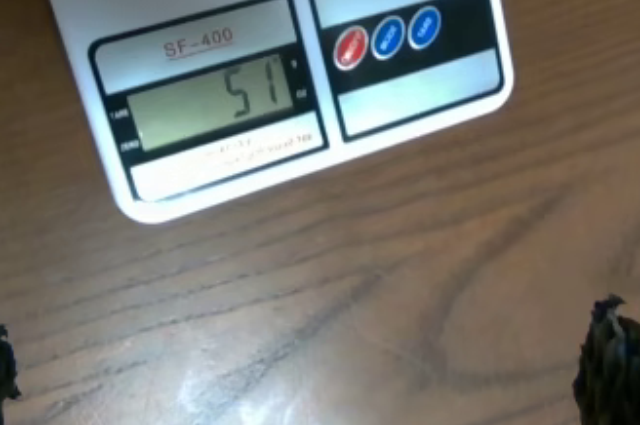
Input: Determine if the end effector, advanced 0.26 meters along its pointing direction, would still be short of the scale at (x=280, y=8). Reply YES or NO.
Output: NO
